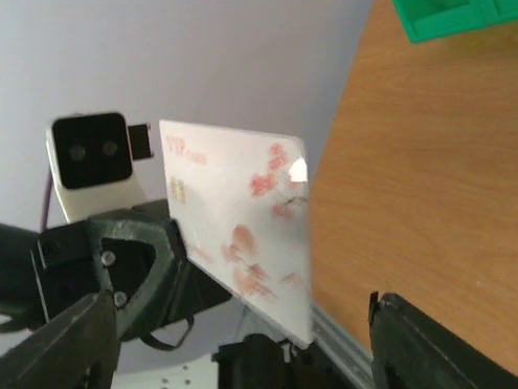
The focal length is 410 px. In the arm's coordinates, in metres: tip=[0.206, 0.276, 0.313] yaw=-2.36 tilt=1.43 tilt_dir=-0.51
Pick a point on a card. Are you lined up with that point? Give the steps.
Card: pixel (237, 182)
Where the gripper would land if lowered vertically: (303, 329)
Error right in the image ≈ 0.005 m, ignoring height (the point only appears left of the landing spot because of the viewpoint)
Error up in the image ≈ 0.037 m
Image right, in the arm's axes = (cos(yaw), sin(yaw)) = (cos(-2.36), sin(-2.36)) = (-0.710, -0.704)
Image up, in the arm's axes = (-sin(yaw), cos(yaw)) = (0.704, -0.710)
Move = error right · image right + error up · image up = 0.005 · (-0.710, -0.704) + 0.037 · (0.704, -0.710) = (0.022, -0.030) m
Goal = tip + move = (0.206, 0.276) + (0.022, -0.030) = (0.228, 0.246) m
Distance to move = √(0.022² + (-0.030)²) = 0.037 m
Lined up (within 0.02 m)? 0.037 ≥ 0.02, so no
